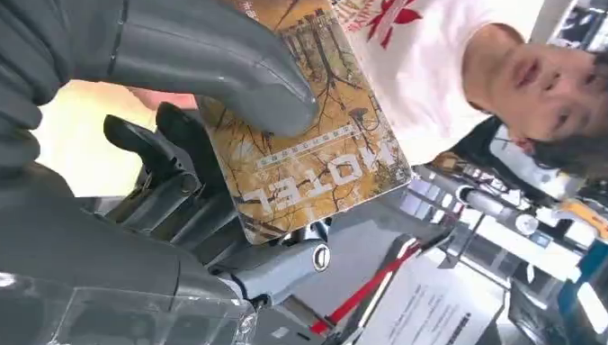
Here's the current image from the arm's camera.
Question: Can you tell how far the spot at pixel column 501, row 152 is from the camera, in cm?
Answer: About 167.2 cm.

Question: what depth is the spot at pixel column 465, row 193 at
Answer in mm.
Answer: About 1743 mm.

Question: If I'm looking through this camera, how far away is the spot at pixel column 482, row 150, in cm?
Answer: About 173.0 cm.

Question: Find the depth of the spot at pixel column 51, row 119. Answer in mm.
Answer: About 456 mm.

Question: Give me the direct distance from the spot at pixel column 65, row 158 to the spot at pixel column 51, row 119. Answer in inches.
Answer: About 2.4 in.

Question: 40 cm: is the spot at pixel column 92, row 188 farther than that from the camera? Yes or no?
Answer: Yes.

